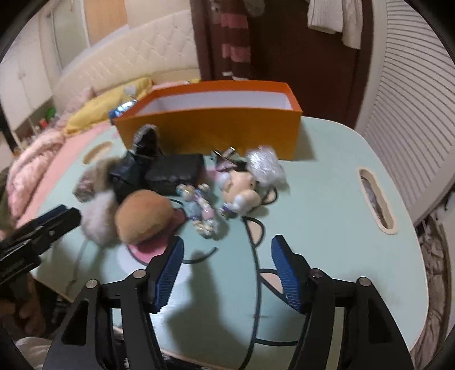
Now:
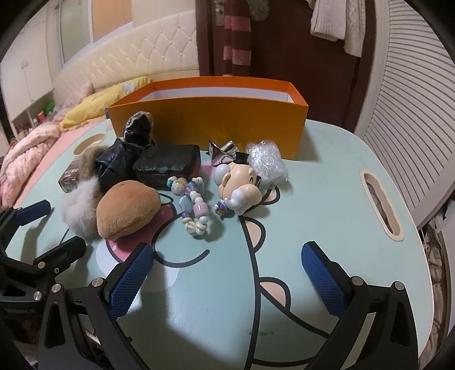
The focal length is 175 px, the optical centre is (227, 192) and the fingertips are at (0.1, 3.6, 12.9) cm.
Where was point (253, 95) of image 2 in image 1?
[251, 104]
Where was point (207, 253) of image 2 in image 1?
[215, 250]
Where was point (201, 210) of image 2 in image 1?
[208, 215]
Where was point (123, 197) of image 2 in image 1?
[141, 207]
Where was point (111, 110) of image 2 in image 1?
[117, 122]
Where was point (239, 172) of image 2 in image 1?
[240, 179]
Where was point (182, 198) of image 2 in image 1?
[191, 204]
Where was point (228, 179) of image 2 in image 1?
[230, 186]
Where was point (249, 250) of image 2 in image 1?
[251, 246]
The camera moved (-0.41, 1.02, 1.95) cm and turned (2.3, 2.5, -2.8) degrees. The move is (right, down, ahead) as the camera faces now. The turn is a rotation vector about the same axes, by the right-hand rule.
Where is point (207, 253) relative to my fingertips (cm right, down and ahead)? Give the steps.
Match in image 1: (215, 250)
Lens distortion: small
Corrected for the turn = (215, 250) rotated by (-2.3, -2.5, 2.8) degrees = (204, 257)
Shift in y = 257 − 253 = 4 px, too small to triangulate
Depth by eye ≈ 11.6 cm
Right of the camera ≈ -1.4 cm
Down from the camera ≈ 4.2 cm
From the fingertips = (right, down, depth) − fingertips = (-1.4, 4.2, 11.6) − (0.1, 3.6, 12.9) = (-1.5, 0.6, -1.3) cm
Would closing now pinch that exact spot? yes
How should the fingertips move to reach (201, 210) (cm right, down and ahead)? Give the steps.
Match in image 1: (208, 215)
Lens distortion: small
Corrected for the turn = (208, 215) rotated by (-2.3, -2.5, 2.8) degrees = (199, 221)
Shift in y = 221 − 210 = 11 px
Pixels from centre = 221 − 192 = 29 px
Depth = (focal length × move down − pixels from centre × move ahead) / shift = (175 × 1.02 − 29 × 1.95) / 11 = (178.5 − 56.55) / 11 = 121.95 / 11 = 11.1 cm
Right of the camera = (x − centre x) × depth / focal length = (201 − 227) × 11.1 / 175 = -1.6 cm
Down from the camera = (y − centre y) × depth / focal length = (210 − 192) × 11.1 / 175 = 1.1 cm
From the fingertips = (right, down, depth) − fingertips = (-1.6, 1.1, 11.1) − (0.1, 3.6, 12.9) = (-1.7, -2.5, -1.8) cm
Would closing now pinch that exact spot? no
